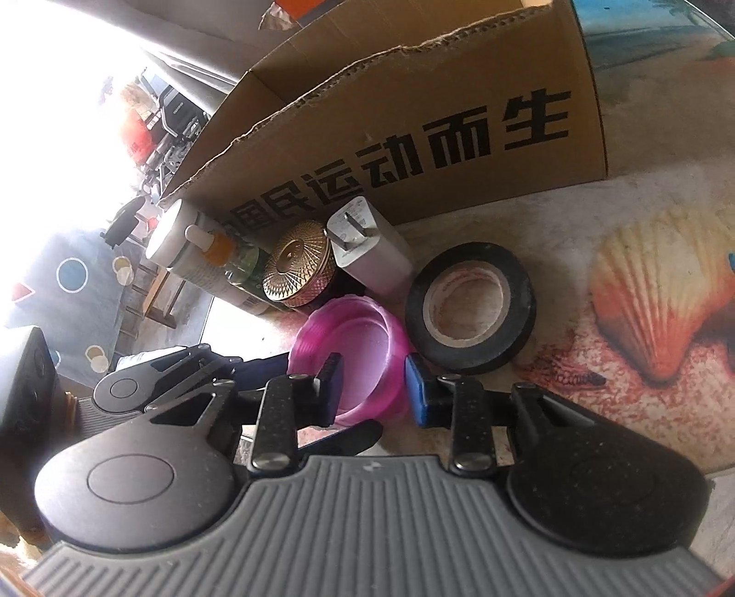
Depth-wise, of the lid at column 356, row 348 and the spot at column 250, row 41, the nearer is the lid at column 356, row 348.
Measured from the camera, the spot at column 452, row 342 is 0.16 m away.
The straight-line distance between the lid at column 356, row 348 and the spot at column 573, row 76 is 0.16 m.
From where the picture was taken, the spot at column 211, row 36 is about 0.95 m away.
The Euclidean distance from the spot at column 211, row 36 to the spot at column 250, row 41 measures 0.17 m.
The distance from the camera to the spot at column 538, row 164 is 0.16 m.
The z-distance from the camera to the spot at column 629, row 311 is 0.12 m.
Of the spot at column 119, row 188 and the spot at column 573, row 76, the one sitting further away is the spot at column 119, row 188.
